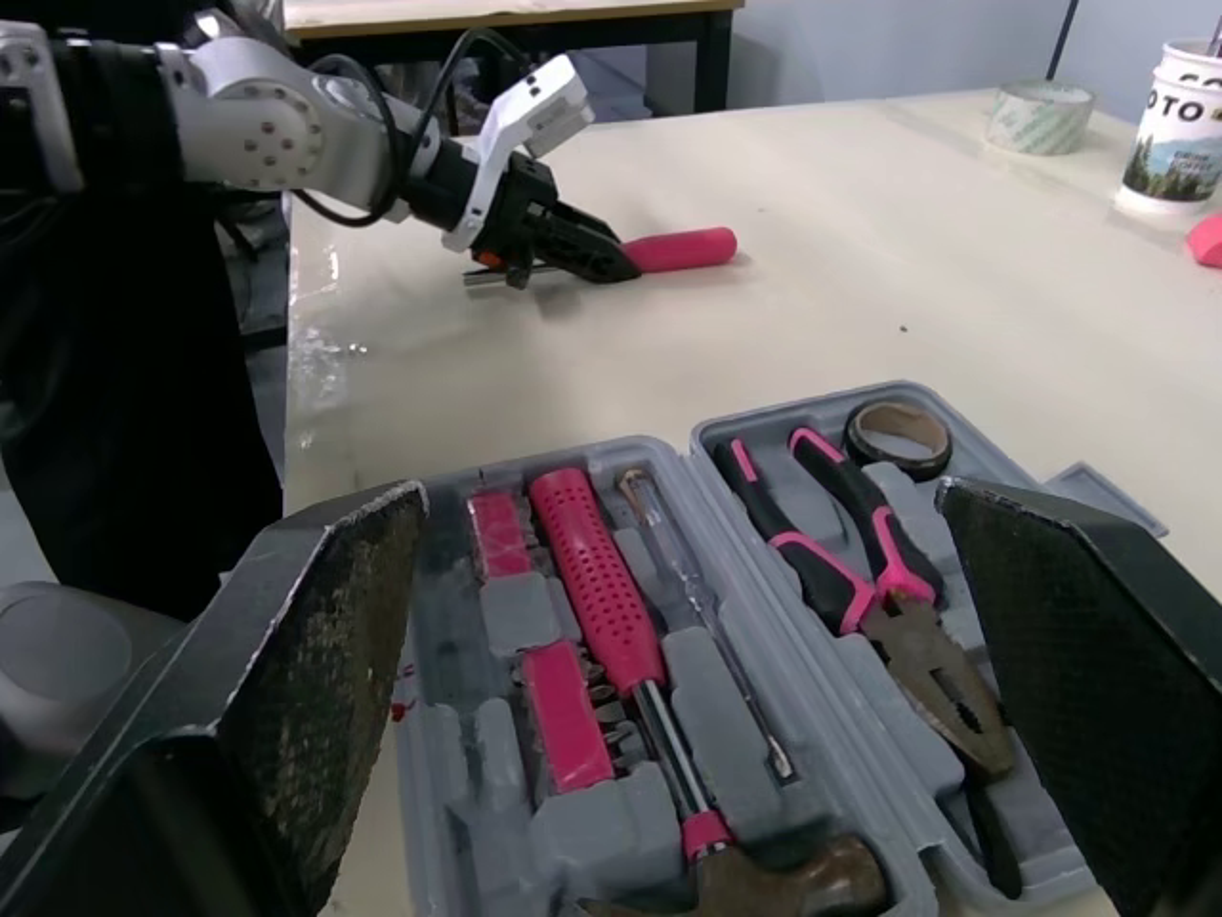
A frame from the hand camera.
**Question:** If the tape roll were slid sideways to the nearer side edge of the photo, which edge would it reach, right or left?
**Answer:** right

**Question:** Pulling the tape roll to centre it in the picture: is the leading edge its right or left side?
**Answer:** left

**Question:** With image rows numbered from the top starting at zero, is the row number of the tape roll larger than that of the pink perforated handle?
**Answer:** no

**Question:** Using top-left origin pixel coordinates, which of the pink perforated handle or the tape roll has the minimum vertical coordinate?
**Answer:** the tape roll

